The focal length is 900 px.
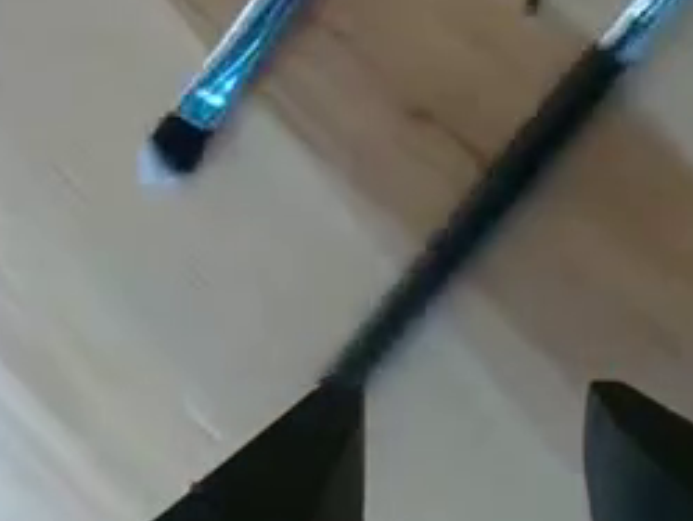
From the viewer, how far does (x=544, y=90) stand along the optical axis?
12.8 cm

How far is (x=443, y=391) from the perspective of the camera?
145 millimetres

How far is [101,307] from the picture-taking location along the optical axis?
160 mm

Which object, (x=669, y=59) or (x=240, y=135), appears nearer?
(x=669, y=59)

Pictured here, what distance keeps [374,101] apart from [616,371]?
0.055 metres

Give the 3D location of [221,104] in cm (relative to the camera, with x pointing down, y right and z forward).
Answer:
(-2.4, -1.9, 14.3)

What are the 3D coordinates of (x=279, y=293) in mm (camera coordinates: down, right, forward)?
(5, -11, 149)

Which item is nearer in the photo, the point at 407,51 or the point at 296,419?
the point at 296,419

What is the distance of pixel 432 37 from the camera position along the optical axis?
13.1cm

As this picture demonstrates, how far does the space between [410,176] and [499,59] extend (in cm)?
2.2

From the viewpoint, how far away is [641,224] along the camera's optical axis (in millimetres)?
129

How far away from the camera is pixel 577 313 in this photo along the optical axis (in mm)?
135

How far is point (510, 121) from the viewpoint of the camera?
131 mm

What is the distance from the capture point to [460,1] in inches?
5.06

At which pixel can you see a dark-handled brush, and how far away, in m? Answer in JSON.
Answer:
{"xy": [585, 93], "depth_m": 0.126}

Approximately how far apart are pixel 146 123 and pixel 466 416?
0.070 metres

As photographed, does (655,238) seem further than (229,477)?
Yes
